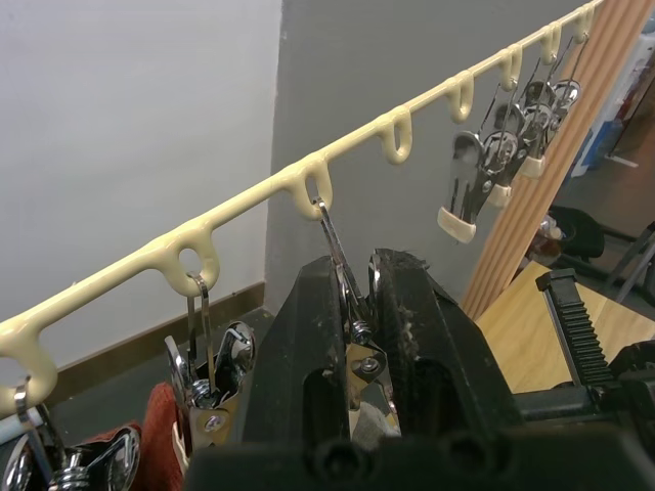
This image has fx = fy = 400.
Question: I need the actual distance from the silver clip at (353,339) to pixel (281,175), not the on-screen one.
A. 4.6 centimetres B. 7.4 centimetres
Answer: A

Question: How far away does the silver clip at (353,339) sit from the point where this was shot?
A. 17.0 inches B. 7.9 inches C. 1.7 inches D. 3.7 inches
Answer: D

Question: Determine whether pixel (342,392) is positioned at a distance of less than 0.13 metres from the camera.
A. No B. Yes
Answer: B

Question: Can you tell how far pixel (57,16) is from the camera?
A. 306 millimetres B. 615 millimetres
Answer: B

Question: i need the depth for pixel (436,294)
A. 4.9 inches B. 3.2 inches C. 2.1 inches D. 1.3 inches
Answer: B

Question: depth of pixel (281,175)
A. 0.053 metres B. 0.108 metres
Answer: B

